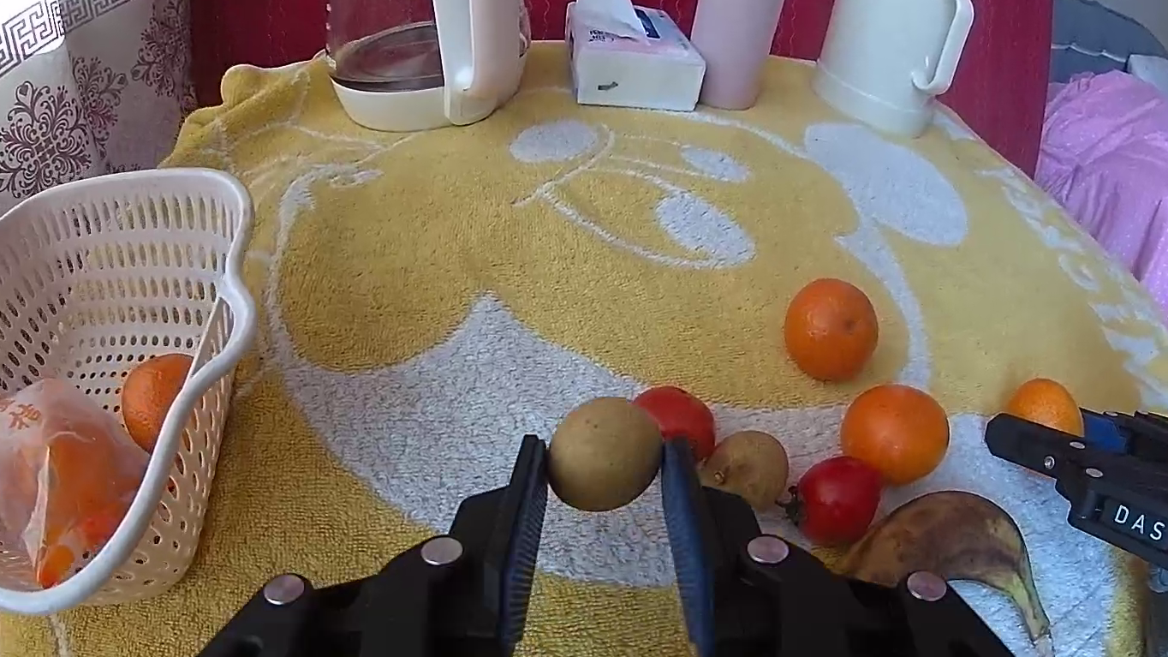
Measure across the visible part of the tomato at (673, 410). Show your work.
Actual span ≈ 2.8 cm
Edges: (651, 388), (713, 450)
Span in pixels = sqrt((713 - 651)^2 + (450 - 388)^2) = 88 px
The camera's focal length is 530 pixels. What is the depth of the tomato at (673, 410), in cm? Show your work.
Depth = focal length * actual span / span in pixels = 530 * 2.8 / 88 = 16.9 cm
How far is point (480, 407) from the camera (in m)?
0.18
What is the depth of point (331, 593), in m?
0.07
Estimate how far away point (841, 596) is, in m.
0.06
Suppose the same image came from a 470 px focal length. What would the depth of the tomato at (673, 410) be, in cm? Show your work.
Depth = focal length * actual span / span in pixels = 470 * 2.8 / 88 = 15.0 cm
